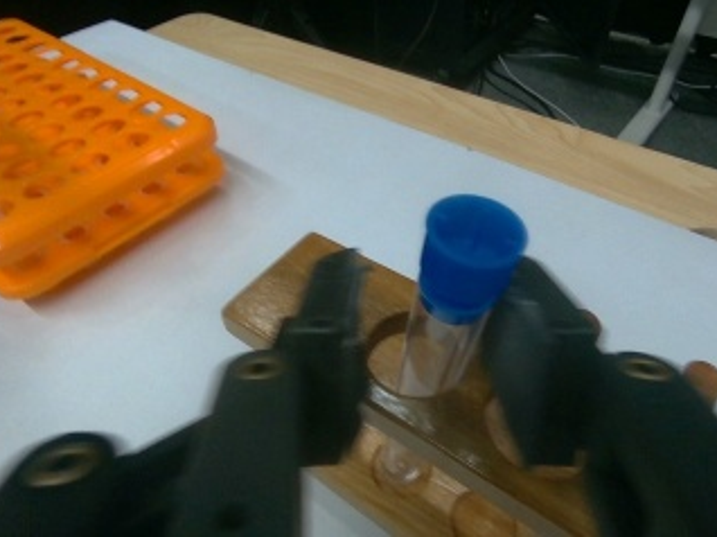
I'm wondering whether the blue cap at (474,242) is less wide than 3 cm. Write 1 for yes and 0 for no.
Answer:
1
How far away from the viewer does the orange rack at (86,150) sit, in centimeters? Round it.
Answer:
approximately 24 cm
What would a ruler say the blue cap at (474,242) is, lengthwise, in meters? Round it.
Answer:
approximately 0.02 m
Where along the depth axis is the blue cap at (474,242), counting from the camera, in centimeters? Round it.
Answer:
approximately 7 cm
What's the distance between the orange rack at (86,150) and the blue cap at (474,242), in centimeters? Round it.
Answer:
approximately 24 cm
